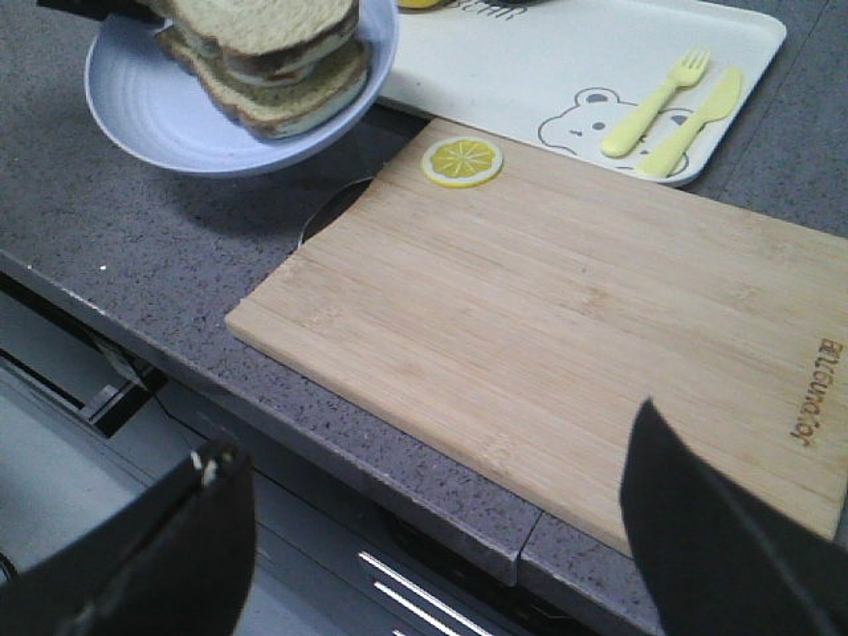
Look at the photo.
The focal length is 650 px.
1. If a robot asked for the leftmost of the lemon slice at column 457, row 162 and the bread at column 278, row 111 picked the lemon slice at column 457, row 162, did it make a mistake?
Yes
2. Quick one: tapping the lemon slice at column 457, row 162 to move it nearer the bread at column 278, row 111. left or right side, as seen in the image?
Right
